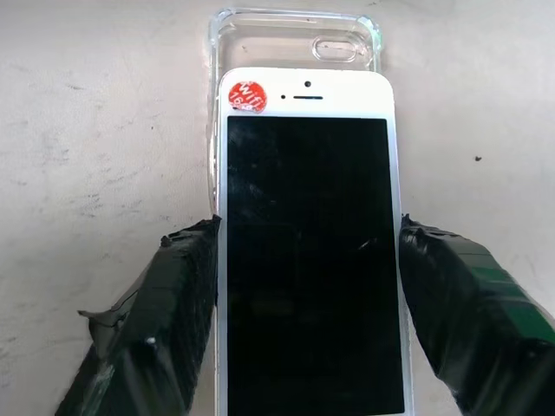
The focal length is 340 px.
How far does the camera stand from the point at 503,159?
12.6cm

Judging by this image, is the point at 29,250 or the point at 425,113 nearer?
the point at 29,250

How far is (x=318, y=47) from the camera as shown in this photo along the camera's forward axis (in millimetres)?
120

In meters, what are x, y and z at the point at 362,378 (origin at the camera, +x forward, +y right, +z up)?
(0.093, 0.025, -0.047)

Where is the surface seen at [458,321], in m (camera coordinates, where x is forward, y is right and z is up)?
(0.066, 0.036, -0.022)

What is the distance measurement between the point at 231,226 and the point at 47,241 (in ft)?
0.183

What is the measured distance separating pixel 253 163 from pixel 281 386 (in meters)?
0.063

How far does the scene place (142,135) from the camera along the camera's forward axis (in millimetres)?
109

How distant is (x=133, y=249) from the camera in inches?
4.10

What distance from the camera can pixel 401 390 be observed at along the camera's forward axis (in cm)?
9.4

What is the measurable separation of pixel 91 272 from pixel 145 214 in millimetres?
23

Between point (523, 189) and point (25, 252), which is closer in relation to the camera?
point (25, 252)

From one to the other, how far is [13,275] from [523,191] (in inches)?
6.79

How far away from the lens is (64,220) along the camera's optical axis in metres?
0.103

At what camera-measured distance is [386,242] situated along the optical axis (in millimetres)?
100

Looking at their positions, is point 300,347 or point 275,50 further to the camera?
point 275,50

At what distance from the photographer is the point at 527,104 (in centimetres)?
13.0

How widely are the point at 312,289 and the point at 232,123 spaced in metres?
0.054

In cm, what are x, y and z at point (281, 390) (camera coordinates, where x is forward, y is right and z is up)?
(9.0, 0.2, -4.9)

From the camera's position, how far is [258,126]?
104mm

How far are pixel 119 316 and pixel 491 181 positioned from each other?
12.8 cm
